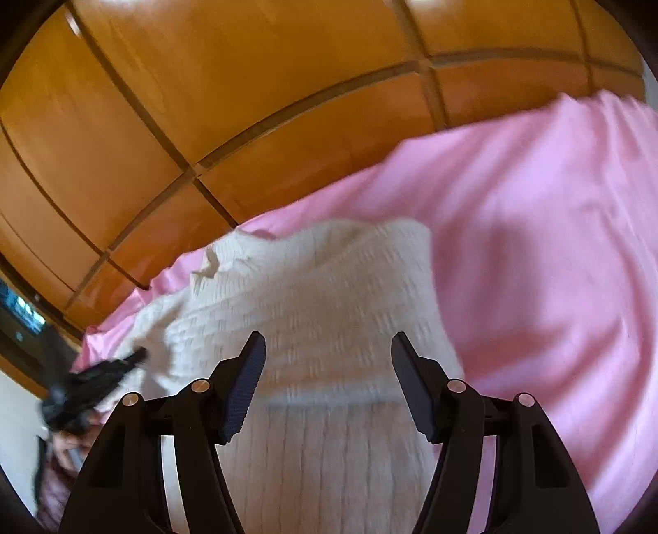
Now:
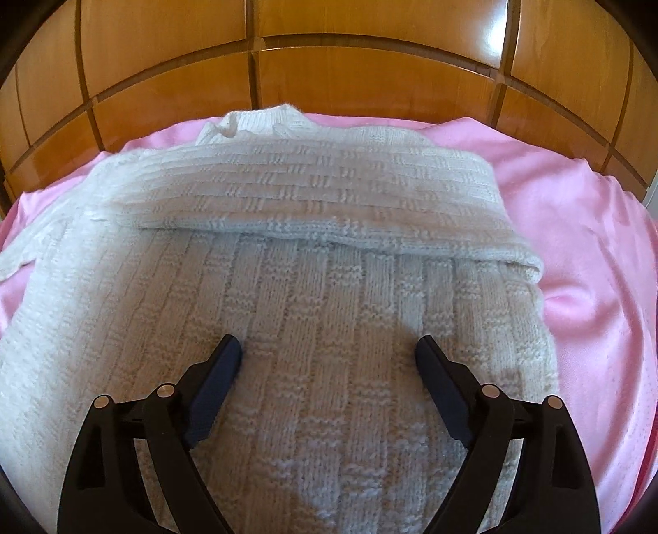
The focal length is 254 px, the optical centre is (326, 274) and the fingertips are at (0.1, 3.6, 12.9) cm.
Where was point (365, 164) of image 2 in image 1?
[305, 299]
